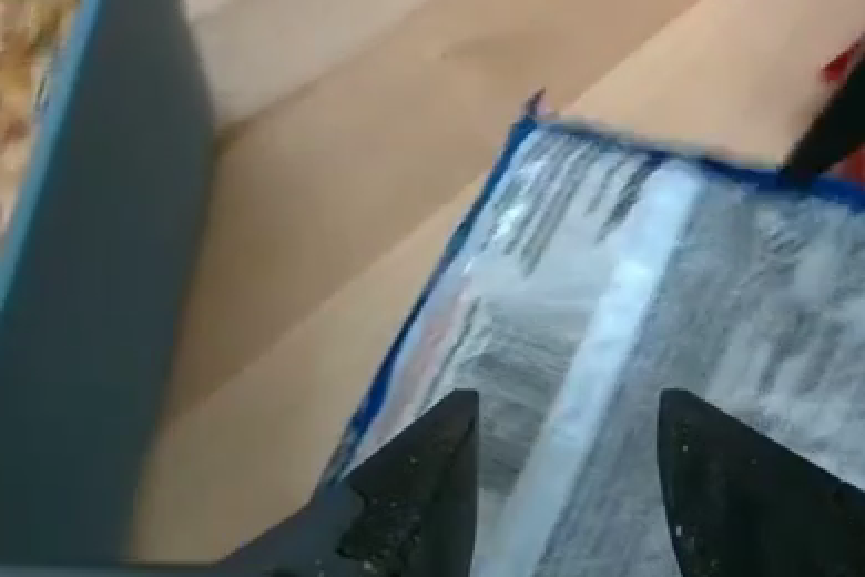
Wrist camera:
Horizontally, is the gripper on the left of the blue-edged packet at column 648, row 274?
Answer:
yep
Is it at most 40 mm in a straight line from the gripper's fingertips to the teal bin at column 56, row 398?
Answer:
nope
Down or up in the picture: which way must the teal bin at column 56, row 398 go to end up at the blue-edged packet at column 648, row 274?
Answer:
up
